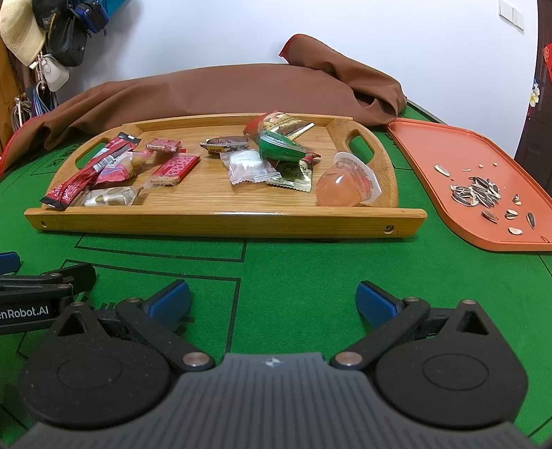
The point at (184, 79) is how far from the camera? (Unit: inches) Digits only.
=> 16
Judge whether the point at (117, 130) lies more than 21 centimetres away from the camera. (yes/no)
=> Yes
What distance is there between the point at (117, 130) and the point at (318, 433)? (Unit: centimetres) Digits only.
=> 42
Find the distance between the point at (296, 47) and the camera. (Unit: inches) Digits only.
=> 22
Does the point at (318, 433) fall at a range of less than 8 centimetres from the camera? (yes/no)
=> Yes
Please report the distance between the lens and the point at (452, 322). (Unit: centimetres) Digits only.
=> 6
